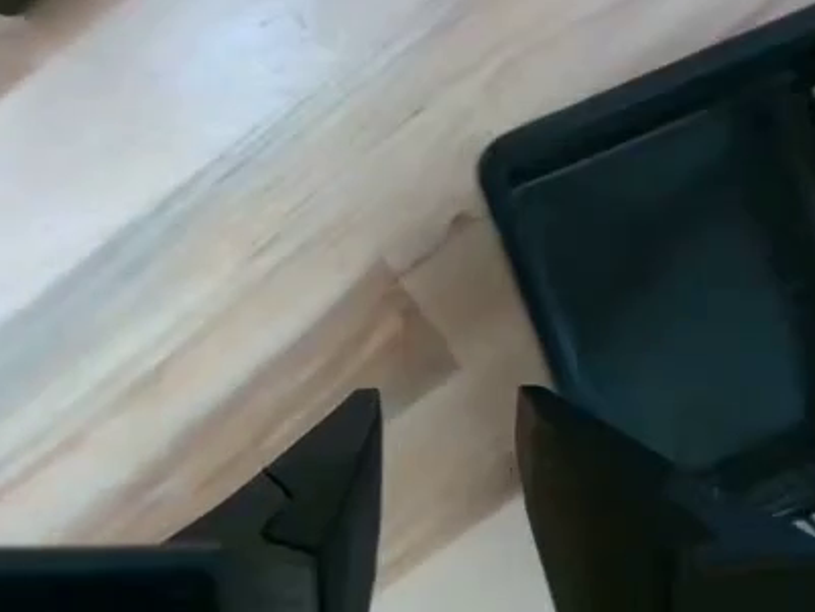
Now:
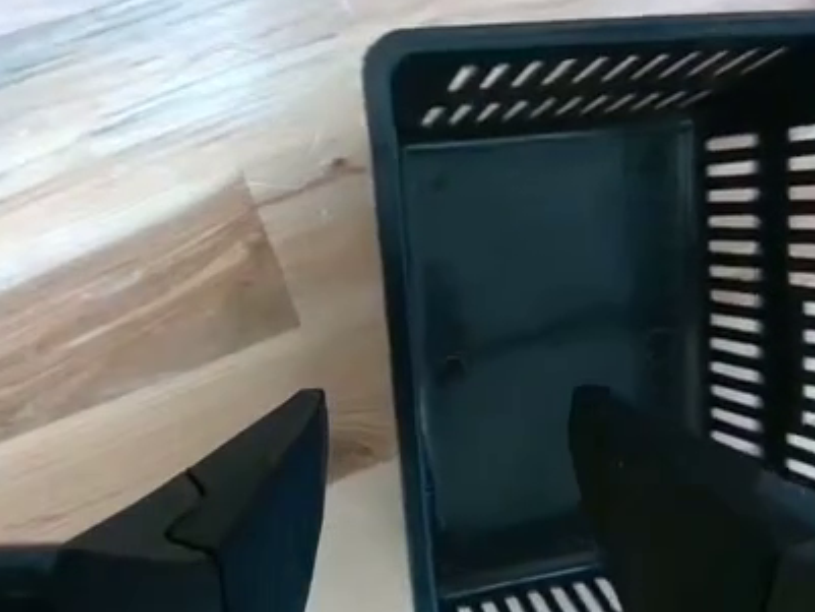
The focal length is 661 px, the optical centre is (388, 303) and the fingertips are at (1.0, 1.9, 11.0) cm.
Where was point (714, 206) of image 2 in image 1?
out of view
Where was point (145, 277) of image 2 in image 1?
[321, 364]
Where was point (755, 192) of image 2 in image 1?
out of view
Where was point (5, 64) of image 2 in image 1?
[167, 224]
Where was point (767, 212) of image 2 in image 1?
out of view
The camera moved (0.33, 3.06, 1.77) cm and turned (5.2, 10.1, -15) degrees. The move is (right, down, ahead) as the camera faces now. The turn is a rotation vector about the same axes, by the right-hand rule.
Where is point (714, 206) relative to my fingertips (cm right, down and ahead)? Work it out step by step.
Match in image 1: out of view, so can't triangulate
Depth ≈ 18.2 cm
Right of the camera = (x - centre x) · depth / focal length = (714 - 388) · 18.2 / 661 = 9.0 cm
Down from the camera = (y - centre y) · depth / focal length = (206 - 303) · 18.2 / 661 = -2.7 cm
Offset = (right, down, depth) - fingertips = (9.0, -2.7, 18.2) - (1.0, 1.9, 11.0) = (8.0, -4.6, 7.2) cm
Between the fingers? no
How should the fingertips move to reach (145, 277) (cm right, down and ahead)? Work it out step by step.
Match in image 1: (321, 364)
Lens distortion: small
Without the rotation = (321, 364) rotated by (-5.2, -10.1, 15) degrees = (177, 392)
Shift in y = 392 - 277 = 115 px
Pixels from centre = 392 - 303 = 89 px
Depth = (focal length · move down - pixels from centre · move ahead) / shift = (661 · 3.06 - 89 · 1.77) / 115 = (2022.66 - 157.53) / 115 = 1865.13 / 115 = 16.2 cm
Right of the camera = (x - centre x) · depth / focal length = (145 - 388) · 16.2 / 661 = -6.0 cm
Down from the camera = (y - centre y) · depth / focal length = (277 - 303) · 16.2 / 661 = -0.6 cm
Offset = (right, down, depth) - fingertips = (-6.0, -0.6, 16.2) - (1.0, 1.9, 11.0) = (-7.0, -2.5, 5.2) cm
Between the fingers? no
